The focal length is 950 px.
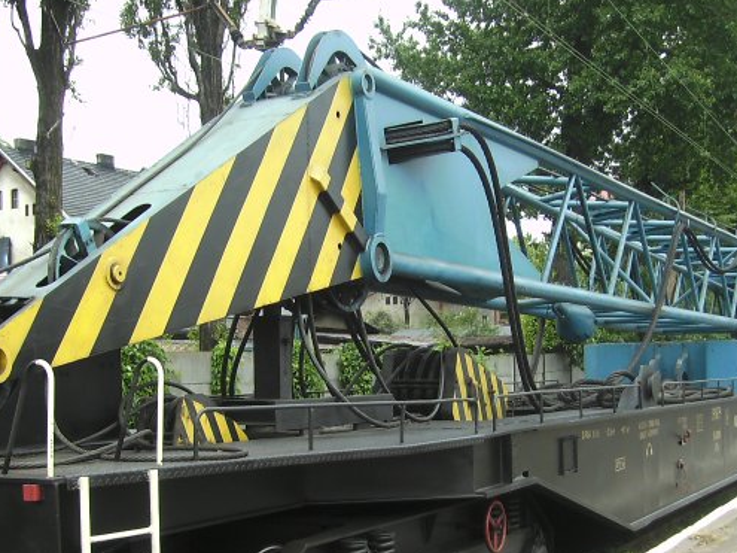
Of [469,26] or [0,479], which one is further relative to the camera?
[469,26]

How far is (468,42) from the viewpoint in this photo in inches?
786

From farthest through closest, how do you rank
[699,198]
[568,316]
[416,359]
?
1. [699,198]
2. [568,316]
3. [416,359]

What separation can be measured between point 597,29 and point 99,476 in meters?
16.7

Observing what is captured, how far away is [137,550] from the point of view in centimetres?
402

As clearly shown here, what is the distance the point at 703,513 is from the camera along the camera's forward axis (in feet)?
38.2

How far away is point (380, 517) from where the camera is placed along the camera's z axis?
220 inches

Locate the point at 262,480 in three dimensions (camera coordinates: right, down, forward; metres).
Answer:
(-0.53, 1.02, 4.67)

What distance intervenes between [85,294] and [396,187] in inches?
92.9

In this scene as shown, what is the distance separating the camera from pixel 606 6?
59.7 ft

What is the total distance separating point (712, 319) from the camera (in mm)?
12532

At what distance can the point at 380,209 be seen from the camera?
5.94 meters

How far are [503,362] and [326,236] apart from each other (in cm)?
1553

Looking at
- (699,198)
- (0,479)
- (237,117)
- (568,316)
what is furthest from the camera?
(699,198)

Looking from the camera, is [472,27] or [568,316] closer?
[568,316]

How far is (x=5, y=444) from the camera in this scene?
4.42 metres

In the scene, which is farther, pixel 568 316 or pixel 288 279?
pixel 568 316

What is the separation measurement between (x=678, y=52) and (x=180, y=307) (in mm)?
15704

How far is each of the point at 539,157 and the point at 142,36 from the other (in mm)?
18479

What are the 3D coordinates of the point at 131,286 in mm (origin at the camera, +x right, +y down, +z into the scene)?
(-1165, 53, 4684)

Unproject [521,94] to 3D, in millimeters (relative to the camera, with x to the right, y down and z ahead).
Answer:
(3074, -3625, 19363)

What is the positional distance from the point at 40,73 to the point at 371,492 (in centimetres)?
1816

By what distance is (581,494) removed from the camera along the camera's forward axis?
7053mm
